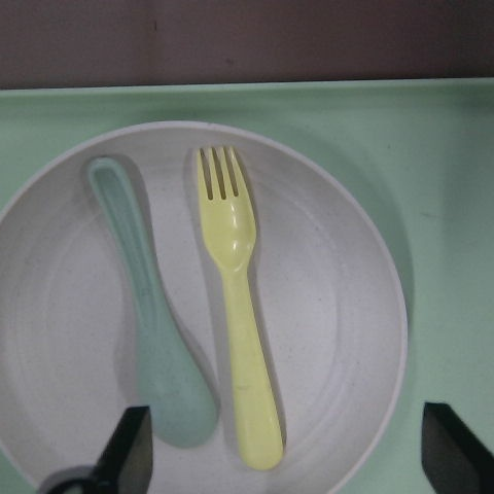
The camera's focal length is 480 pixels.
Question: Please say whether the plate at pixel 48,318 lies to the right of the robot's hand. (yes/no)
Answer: no

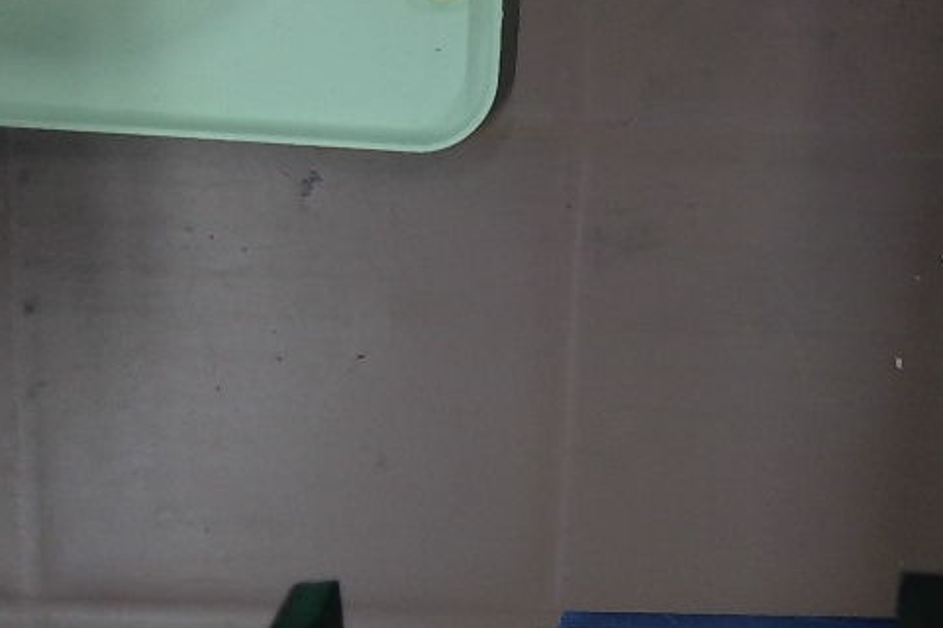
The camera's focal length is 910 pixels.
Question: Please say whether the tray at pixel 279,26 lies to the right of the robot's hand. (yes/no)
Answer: no

